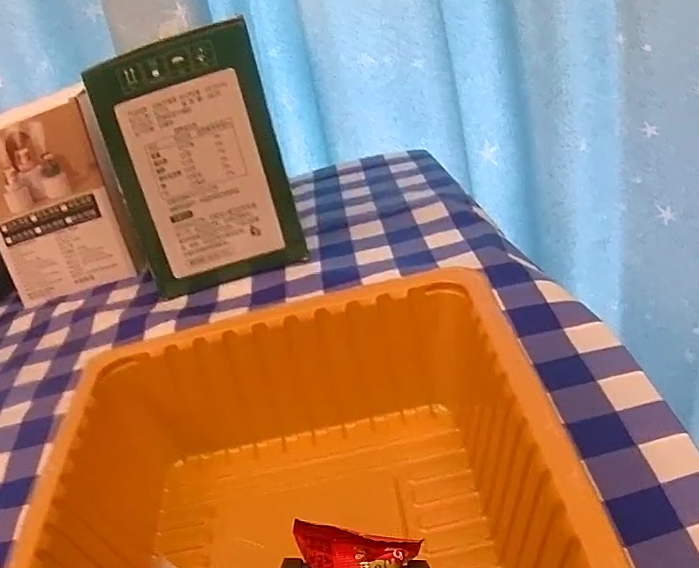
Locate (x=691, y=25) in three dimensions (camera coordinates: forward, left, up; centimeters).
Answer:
(65.7, -38.6, 31.9)

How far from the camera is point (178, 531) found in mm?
306

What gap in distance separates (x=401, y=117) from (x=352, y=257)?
0.311 meters

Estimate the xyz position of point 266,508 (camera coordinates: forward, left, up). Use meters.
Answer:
(0.310, 0.041, -0.109)

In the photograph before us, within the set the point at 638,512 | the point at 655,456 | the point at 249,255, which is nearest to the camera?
the point at 638,512

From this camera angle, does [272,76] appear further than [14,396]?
Yes

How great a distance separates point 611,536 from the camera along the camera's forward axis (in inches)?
6.91

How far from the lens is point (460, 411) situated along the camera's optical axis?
0.327 meters

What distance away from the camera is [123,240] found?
602 millimetres

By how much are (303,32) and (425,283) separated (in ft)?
1.777

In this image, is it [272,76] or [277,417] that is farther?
[272,76]

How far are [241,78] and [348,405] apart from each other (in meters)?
0.269

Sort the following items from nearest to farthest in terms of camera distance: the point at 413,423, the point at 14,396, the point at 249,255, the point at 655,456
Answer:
the point at 655,456 < the point at 413,423 < the point at 14,396 < the point at 249,255

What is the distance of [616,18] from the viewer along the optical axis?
0.693 meters

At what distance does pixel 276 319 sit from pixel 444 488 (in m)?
0.122

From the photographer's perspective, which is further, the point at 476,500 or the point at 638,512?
the point at 476,500

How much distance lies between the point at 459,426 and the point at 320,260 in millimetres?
246

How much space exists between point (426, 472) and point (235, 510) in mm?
97

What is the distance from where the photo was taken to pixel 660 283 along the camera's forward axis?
82.8 centimetres

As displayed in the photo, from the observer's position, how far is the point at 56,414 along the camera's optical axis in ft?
1.396

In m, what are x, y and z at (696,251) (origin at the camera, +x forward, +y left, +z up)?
(0.782, -0.448, 0.060)

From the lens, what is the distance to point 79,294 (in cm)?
61.1

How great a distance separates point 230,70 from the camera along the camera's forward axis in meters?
0.476
